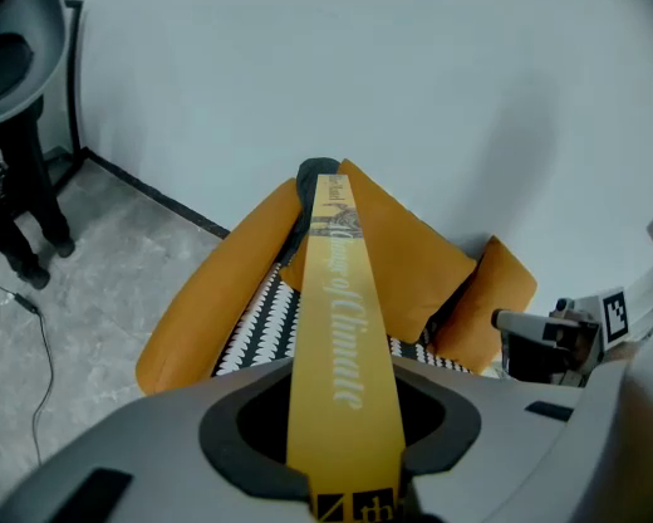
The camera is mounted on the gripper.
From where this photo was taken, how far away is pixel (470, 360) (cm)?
59.0
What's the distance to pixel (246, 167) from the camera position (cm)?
62.6
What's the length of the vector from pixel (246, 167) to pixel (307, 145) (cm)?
24.5
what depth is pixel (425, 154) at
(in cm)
47.6
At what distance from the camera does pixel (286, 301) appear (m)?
0.500
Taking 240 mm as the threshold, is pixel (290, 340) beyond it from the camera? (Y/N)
Y
